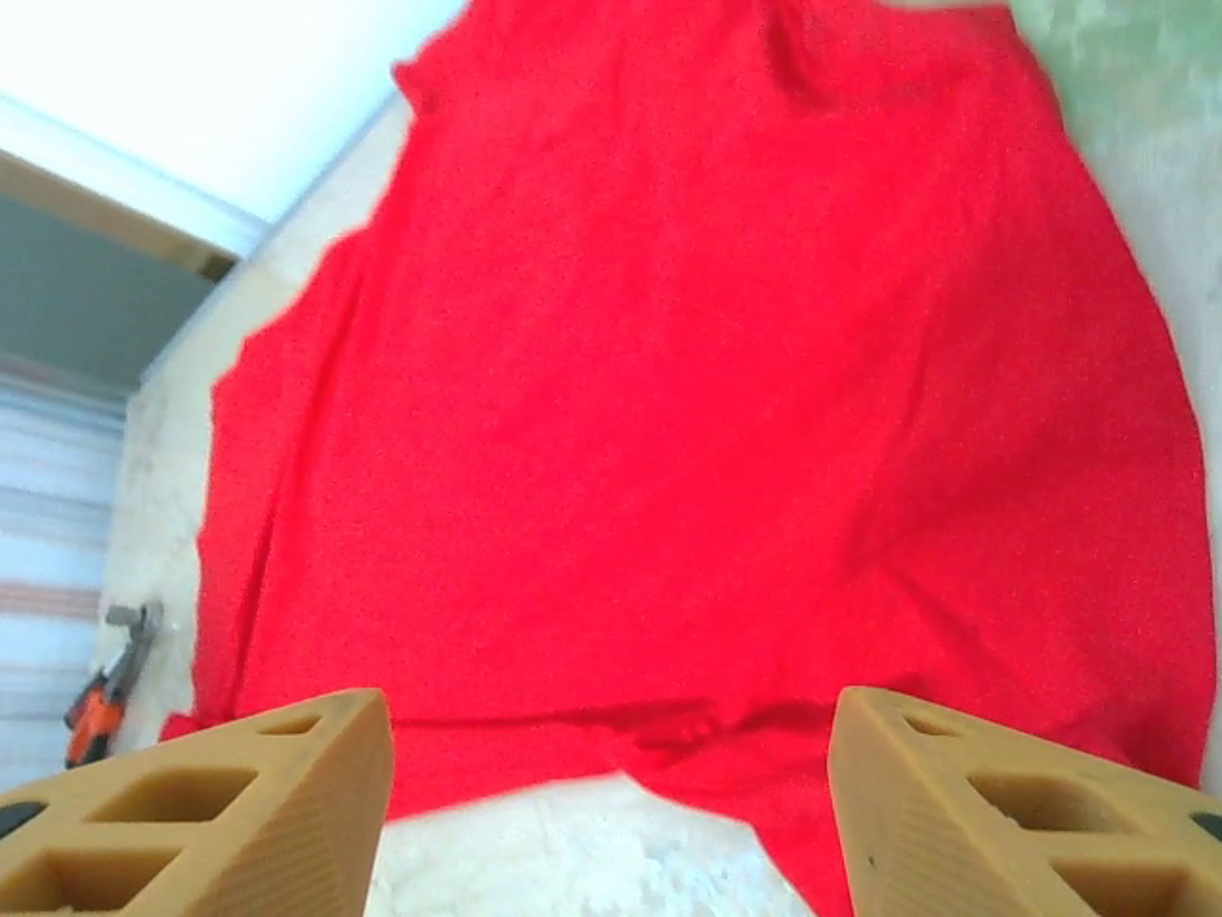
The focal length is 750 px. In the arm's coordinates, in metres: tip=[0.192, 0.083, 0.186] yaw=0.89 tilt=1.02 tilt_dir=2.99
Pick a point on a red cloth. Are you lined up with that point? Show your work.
Red cloth: at (732, 383)
Spot straight below the gripper: (1001, 731)
Error right in the picture ≈ -0.079 m
Error up in the picture ≈ 0.136 m
Picture right, in the arm's axes = (cos(yaw), sin(yaw)) = (cos(0.89), sin(0.89)) = (0.629, 0.777)
Picture up, in the arm's axes = (-sin(yaw), cos(yaw)) = (-0.777, 0.629)
Move = error right · picture right + error up · picture up = -0.079 · (0.629, 0.777) + 0.136 · (-0.777, 0.629) = (-0.155, 0.024) m
Target = tip + move = (0.192, 0.083) + (-0.155, 0.024) = (0.037, 0.107) m
Distance to move = √((-0.155)² + 0.024²) = 0.157 m
Lined up (within 0.02 m)? 0.157 ≥ 0.02, so no
